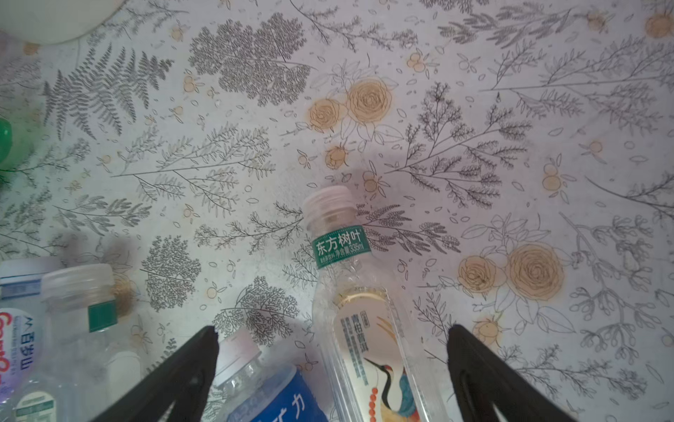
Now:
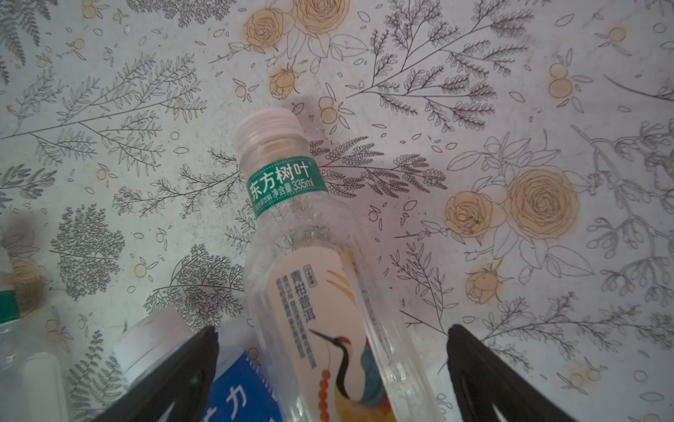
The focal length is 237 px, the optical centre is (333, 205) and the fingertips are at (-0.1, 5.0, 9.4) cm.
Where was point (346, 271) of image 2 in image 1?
[390, 319]
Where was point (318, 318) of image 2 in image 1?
[370, 350]
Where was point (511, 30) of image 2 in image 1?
[514, 135]
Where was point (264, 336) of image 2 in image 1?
[331, 359]
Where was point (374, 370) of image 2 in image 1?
[408, 391]
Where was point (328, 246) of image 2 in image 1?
[377, 298]
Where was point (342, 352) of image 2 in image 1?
[387, 376]
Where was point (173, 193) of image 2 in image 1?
[243, 233]
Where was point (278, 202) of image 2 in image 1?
[339, 259]
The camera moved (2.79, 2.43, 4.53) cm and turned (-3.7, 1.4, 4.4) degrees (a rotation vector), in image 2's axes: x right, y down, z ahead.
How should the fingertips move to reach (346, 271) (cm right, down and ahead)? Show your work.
Match in image 1: (390, 319)
Lens distortion: small
Without the rotation = (390, 319) rotated by (3.7, -1.4, -4.4) degrees = (390, 296)
Parallax in x = 390 - 346 = 44 px
Pixels from centre = 390 - 333 = 57 px
Depth = (focal length * move right - pixels from centre * move ahead) / parallax = (237 * 2.79 - 57 * 4.53) / 44 = (661.23 - 258.21) / 44 = 403.02 / 44 = 9.2 cm
Right of the camera ≈ 0.5 cm
Down from the camera ≈ 2.4 cm
From the fingertips = (right, down, depth) - fingertips = (0.5, 2.4, 9.2) - (-0.1, 5.0, 9.4) = (0.6, -2.6, -0.2) cm
Would the fingertips close on that exact spot? no
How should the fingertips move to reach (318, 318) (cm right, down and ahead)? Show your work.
Match in image 1: (370, 350)
Lens distortion: small
Without the rotation = (370, 350) rotated by (3.7, -1.4, -4.4) degrees = (373, 326)
Parallax in x = 373 - 318 = 55 px
Pixels from centre = 373 - 333 = 40 px
Depth = (focal length * move right - pixels from centre * move ahead) / parallax = (237 * 2.79 - 40 * 4.53) / 55 = (661.23 - 181.2) / 55 = 480.03 / 55 = 8.7 cm
Right of the camera ≈ -0.5 cm
Down from the camera ≈ 3.9 cm
From the fingertips = (right, down, depth) - fingertips = (-0.5, 3.9, 8.7) - (-0.1, 5.0, 9.4) = (-0.4, -1.1, -0.7) cm
Would the fingertips close on that exact spot? maybe
